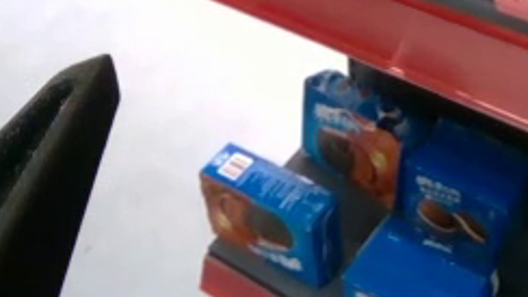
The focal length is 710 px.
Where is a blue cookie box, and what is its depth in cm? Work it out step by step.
Position in the image: (468, 172)
Opposite edges: (403, 163), (521, 218)
Size in the image = sqrt((521 - 403)^2 + (218 - 163)^2) = 130 px
Real size ≈ 11.9 cm
Distance from the camera = focal length * real size / size in the image = 710 * 11.9 / 130 = 65.0 cm
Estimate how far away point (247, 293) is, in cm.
68.6
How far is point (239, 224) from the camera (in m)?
0.671
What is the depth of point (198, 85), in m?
1.566
